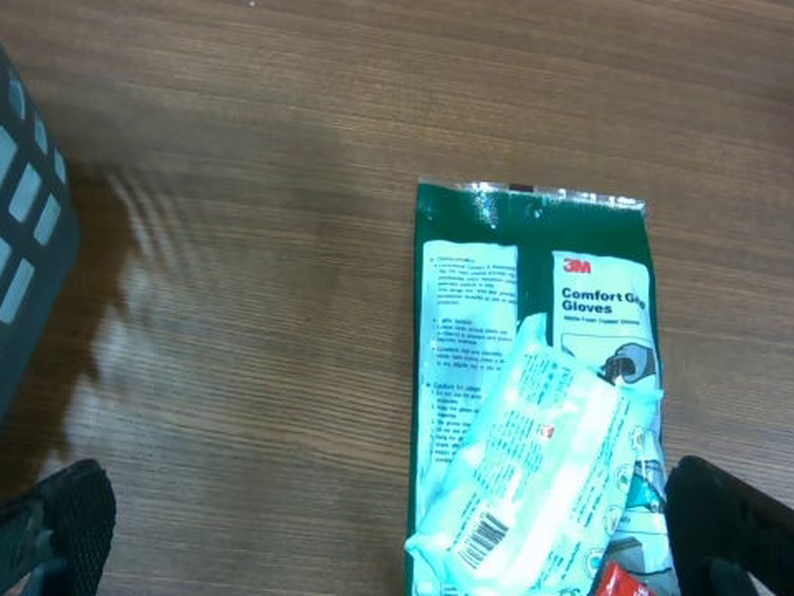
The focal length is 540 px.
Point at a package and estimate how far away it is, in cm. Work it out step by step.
Pixel: (521, 515)
Edge pixels: (467, 434), (619, 514)
Size in pixels = sqrt((619 - 467)^2 + (514 - 434)^2) = 172 px
Physical size ≈ 7.2 cm
Distance from the camera = focal length * physical size / size in pixels = 540 * 7.2 / 172 = 22.6 cm
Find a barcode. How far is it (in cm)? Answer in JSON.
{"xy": [488, 532], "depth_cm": 22.4}
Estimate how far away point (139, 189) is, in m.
0.296
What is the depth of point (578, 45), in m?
0.367
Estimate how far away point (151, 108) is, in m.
0.313
